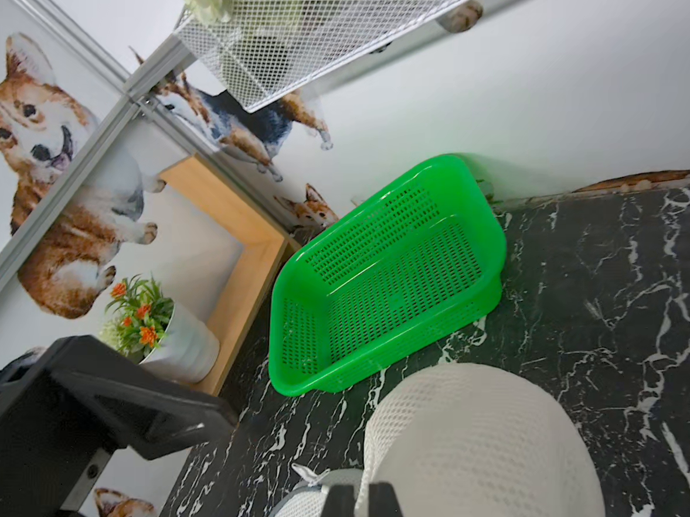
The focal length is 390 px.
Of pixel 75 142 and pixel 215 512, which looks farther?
pixel 75 142

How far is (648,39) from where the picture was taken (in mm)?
388

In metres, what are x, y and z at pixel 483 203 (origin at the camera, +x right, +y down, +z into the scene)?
(0.179, -0.065, 0.501)

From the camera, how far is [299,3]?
355 millimetres

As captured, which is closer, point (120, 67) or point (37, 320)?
point (37, 320)

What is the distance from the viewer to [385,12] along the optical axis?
0.341 metres

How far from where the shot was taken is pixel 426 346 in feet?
1.824

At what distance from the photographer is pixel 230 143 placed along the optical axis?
0.837 metres

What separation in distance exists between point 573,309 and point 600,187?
7.48 inches

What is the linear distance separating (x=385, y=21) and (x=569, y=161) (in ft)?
1.096

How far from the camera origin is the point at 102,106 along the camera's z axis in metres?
0.767

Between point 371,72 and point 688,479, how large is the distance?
0.542 metres

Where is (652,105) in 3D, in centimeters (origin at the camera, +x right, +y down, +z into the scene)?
(34.5, -15.9, 43.2)

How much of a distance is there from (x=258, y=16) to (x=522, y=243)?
16.47 inches

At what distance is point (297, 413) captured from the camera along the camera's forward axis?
2.118 ft

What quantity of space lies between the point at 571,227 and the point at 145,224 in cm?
75.7

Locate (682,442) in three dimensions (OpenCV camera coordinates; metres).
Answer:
(0.302, 0.154, 0.329)

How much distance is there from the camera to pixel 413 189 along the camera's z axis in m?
0.643

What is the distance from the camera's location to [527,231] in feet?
1.819

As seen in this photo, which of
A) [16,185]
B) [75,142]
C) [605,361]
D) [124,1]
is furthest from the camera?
[75,142]

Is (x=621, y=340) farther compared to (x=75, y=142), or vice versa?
(x=75, y=142)

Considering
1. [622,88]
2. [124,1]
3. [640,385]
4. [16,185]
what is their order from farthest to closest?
[16,185] → [124,1] → [622,88] → [640,385]

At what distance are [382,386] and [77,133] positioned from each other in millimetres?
679
